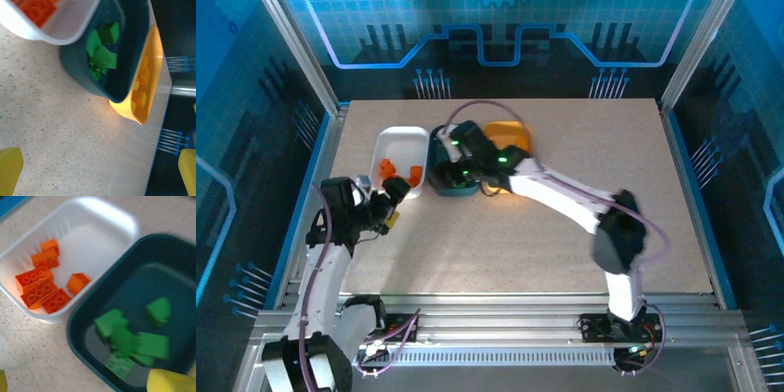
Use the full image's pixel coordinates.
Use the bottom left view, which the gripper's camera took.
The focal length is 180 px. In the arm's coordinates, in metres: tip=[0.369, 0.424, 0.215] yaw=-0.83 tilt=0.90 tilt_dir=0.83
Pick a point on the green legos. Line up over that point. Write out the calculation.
Green legos: at (134, 339)
Spot straight below the gripper: (91, 389)
Offset right in the picture ≈ 0.062 m
Offset up in the picture ≈ 0.061 m
Picture right, in the arm's axes = (cos(yaw), sin(yaw)) = (cos(-0.83), sin(-0.83)) = (0.675, -0.738)
Picture up, in the arm's axes = (-sin(yaw), cos(yaw)) = (0.738, 0.675)
Move = offset right × picture right + offset up × picture up = 0.062 × (0.675, -0.738) + 0.061 × (0.738, 0.675) = (0.087, -0.005) m
New position = tip + move = (0.369, 0.424) + (0.087, -0.005) = (0.456, 0.419) m
Distance to move = √(0.087² + (-0.005)²) = 0.087 m
Lined up already (within 0.02 m)? 0.087 ≥ 0.02, so no
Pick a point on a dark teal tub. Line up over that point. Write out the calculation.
Dark teal tub: at (80, 332)
Spot straight below the gripper: (91, 389)
Offset right in the picture ≈ -0.013 m
Offset up in the picture ≈ 0.085 m
Picture right, in the arm's axes = (cos(yaw), sin(yaw)) = (cos(-0.83), sin(-0.83)) = (0.675, -0.738)
Picture up, in the arm's axes = (-sin(yaw), cos(yaw)) = (0.738, 0.675)
Move = offset right × picture right + offset up × picture up = -0.013 × (0.675, -0.738) + 0.085 × (0.738, 0.675) = (0.054, 0.067) m
New position = tip + move = (0.369, 0.424) + (0.054, 0.067) = (0.423, 0.491) m
Distance to move = √(0.054² + 0.067²) = 0.086 m
Lined up already (within 0.02 m)? 0.086 ≥ 0.02, so no
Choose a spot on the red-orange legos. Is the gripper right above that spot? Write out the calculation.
Red-orange legos: at (42, 289)
Spot straight below the gripper: (91, 389)
Offset right in the picture ≈ -0.080 m
Offset up in the picture ≈ 0.168 m
Picture right, in the arm's axes = (cos(yaw), sin(yaw)) = (cos(-0.83), sin(-0.83)) = (0.675, -0.738)
Picture up, in the arm's axes = (-sin(yaw), cos(yaw)) = (0.738, 0.675)
Move = offset right × picture right + offset up × picture up = -0.080 × (0.675, -0.738) + 0.168 × (0.738, 0.675) = (0.070, 0.172) m
New position = tip + move = (0.369, 0.424) + (0.070, 0.172) = (0.439, 0.596) m
Distance to move = √(0.070² + 0.172²) = 0.186 m
Lined up (within 0.02 m)? 0.186 ≥ 0.02, so no
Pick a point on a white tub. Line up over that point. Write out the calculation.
White tub: at (111, 217)
Spot straight below the gripper: (91, 389)
Offset right in the picture ≈ 0.054 m
Offset up in the picture ≈ 0.310 m
Picture right, in the arm's axes = (cos(yaw), sin(yaw)) = (cos(-0.83), sin(-0.83)) = (0.675, -0.738)
Picture up, in the arm's axes = (-sin(yaw), cos(yaw)) = (0.738, 0.675)
Move = offset right × picture right + offset up × picture up = 0.054 × (0.675, -0.738) + 0.310 × (0.738, 0.675) = (0.265, 0.169) m
New position = tip + move = (0.369, 0.424) + (0.265, 0.169) = (0.634, 0.593) m
Distance to move = √(0.265² + 0.169²) = 0.314 m
Lined up already (within 0.02 m)? 0.314 ≥ 0.02, so no
